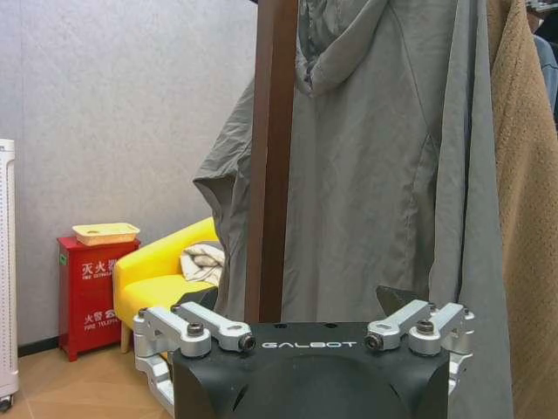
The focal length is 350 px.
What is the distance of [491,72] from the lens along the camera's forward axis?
33.6 centimetres

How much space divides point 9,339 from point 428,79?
66.56 inches

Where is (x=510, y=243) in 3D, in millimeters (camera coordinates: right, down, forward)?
(220, 29, 326)

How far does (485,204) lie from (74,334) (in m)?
1.95

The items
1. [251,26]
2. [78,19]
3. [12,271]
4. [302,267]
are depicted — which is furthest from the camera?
[251,26]

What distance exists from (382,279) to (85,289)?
1750 mm

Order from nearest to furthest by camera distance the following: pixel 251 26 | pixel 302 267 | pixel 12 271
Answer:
1. pixel 302 267
2. pixel 12 271
3. pixel 251 26

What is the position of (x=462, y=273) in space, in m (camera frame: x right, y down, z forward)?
(0.159, 0.052, 0.299)

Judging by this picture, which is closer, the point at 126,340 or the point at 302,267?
the point at 302,267

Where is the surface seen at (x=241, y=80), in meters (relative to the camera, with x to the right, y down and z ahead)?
(-0.286, -0.958, 2.465)

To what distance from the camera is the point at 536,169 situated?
1.061 feet

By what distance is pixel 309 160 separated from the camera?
1.494ft

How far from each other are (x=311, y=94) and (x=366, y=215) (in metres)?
0.17

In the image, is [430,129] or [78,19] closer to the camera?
[430,129]

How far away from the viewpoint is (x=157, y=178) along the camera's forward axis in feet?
7.00

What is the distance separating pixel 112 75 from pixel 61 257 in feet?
3.30

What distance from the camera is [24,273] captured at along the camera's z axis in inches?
66.80

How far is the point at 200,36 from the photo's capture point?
218.9cm

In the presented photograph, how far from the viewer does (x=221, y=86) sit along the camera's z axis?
2.36m

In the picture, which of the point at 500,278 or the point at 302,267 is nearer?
the point at 500,278

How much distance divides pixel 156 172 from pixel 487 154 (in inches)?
81.85

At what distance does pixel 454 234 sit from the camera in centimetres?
30.1

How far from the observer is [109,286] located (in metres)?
1.78
